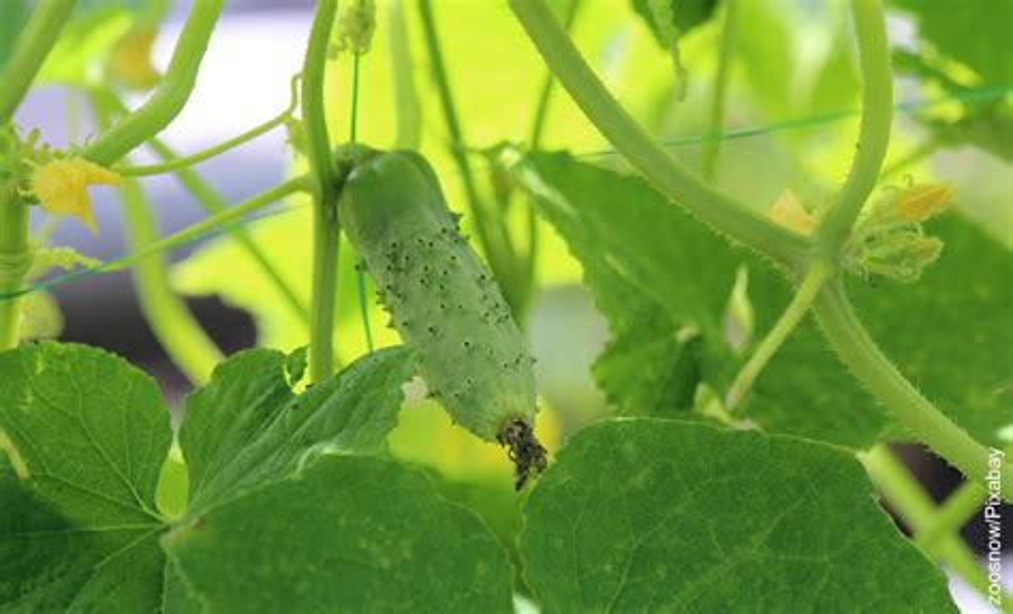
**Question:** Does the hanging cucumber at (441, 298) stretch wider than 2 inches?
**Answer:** Nope.

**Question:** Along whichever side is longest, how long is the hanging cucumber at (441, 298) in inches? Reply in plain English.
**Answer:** Looks like 4.0 inches.

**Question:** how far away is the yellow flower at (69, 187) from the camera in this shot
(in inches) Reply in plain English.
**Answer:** I'd estimate 28.8 inches.

